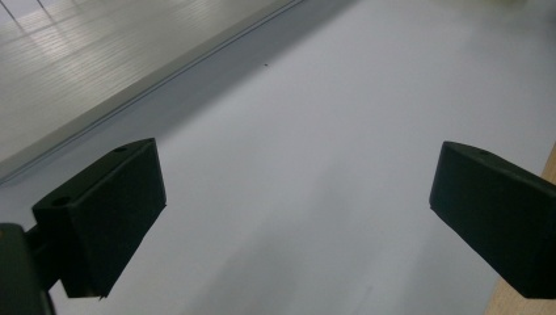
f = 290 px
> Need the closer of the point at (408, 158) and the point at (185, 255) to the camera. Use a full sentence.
The point at (408, 158) and the point at (185, 255) differ in depth, and the closer of them is the point at (185, 255).
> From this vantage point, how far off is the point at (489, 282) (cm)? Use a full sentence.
The depth at the point at (489, 282) is 13.6 centimeters.
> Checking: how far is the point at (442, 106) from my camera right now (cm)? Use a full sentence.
The range from the camera to the point at (442, 106) is 20.6 centimeters.
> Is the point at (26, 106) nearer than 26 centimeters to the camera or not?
Yes
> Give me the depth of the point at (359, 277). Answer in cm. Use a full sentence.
The point at (359, 277) has a depth from the camera of 13.7 centimeters.
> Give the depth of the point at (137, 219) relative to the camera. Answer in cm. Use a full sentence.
The depth of the point at (137, 219) is 8.0 centimeters.
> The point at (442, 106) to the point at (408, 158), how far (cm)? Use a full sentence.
The actual distance between the point at (442, 106) and the point at (408, 158) is close to 6.0 centimeters.
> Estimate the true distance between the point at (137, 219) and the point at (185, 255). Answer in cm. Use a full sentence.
From the point at (137, 219) to the point at (185, 255) it is 7.2 centimeters.
